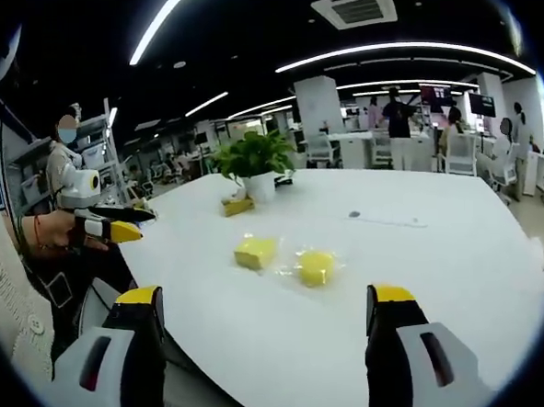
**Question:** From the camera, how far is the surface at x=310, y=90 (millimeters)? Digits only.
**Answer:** 4821

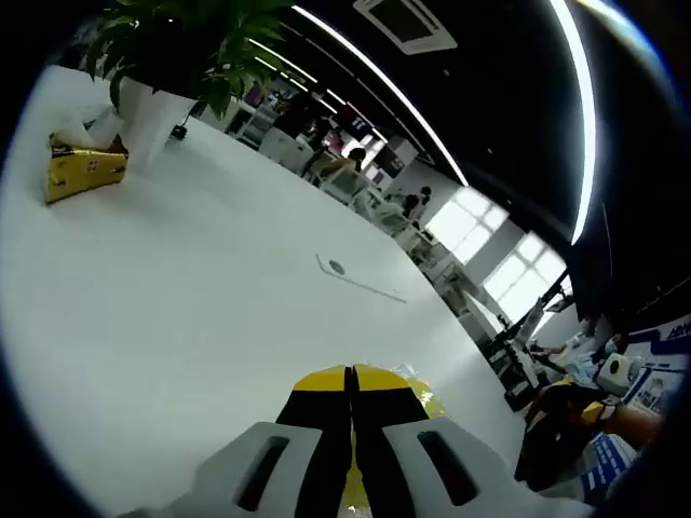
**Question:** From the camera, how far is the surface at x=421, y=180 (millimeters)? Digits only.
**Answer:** 6370

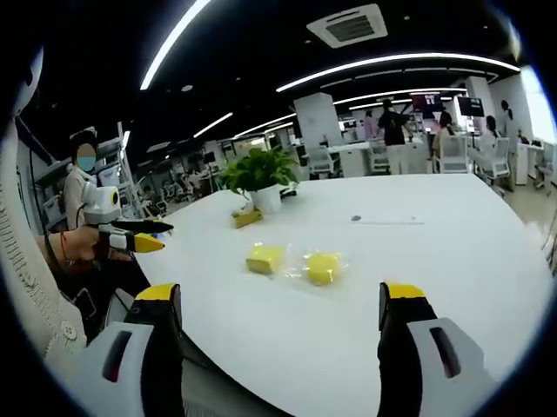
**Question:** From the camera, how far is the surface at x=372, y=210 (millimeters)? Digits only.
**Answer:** 634

